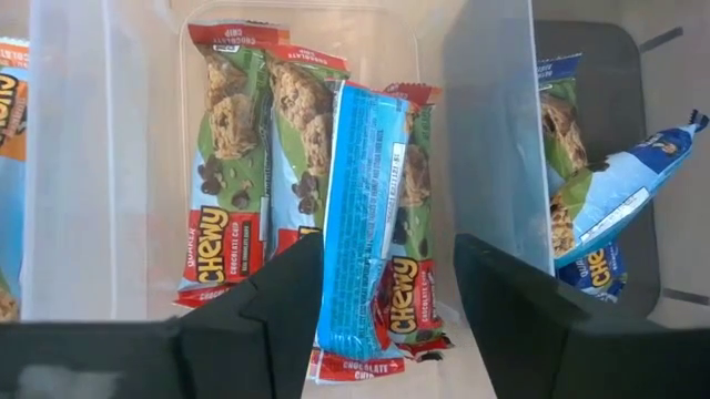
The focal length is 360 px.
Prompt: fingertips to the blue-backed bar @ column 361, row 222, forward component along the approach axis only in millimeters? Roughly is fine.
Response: approx. 32 millimetres

